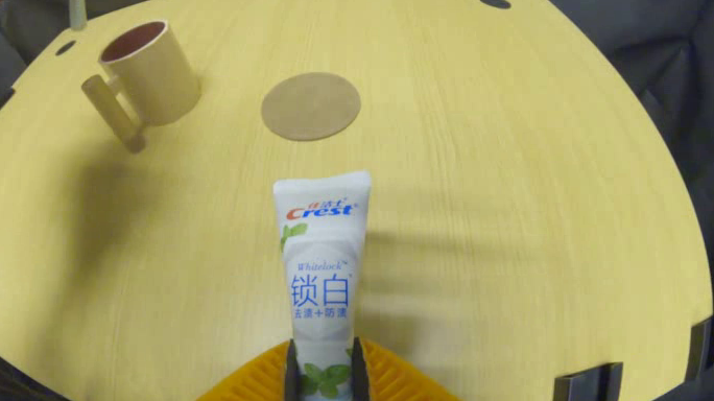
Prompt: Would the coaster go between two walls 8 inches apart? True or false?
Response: true

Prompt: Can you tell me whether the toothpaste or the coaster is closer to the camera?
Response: toothpaste

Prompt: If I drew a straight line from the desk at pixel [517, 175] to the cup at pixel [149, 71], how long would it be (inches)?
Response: 12.7

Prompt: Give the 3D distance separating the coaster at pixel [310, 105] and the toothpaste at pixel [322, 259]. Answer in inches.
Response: 7.9

